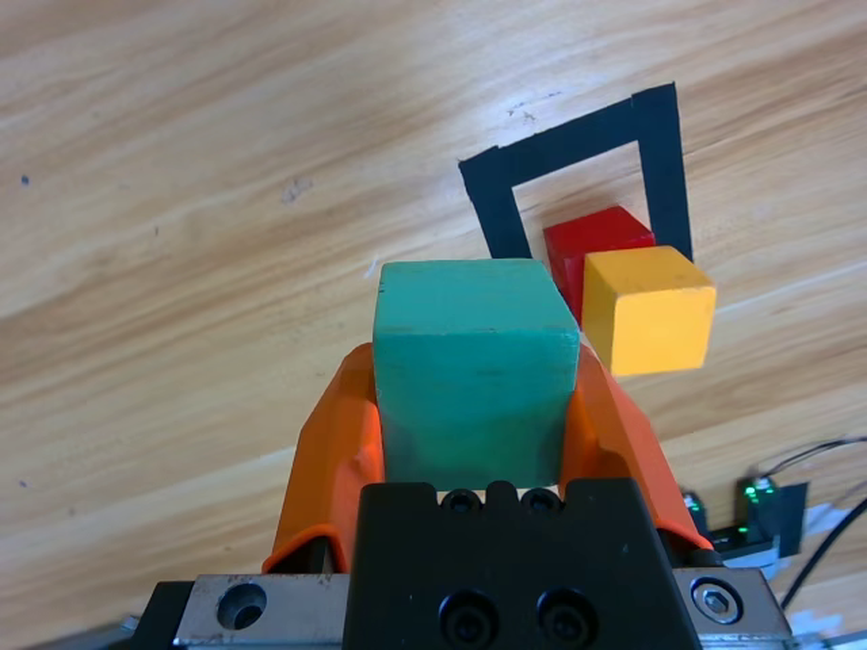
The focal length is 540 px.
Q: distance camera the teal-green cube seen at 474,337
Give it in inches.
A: 4.2 inches.
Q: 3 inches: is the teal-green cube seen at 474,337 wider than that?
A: Nope.
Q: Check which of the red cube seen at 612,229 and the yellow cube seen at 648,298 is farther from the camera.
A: The red cube.
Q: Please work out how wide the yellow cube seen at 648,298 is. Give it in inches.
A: 2.1 inches.
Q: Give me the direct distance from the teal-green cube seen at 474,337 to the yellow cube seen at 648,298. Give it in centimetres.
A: 12.0 centimetres.
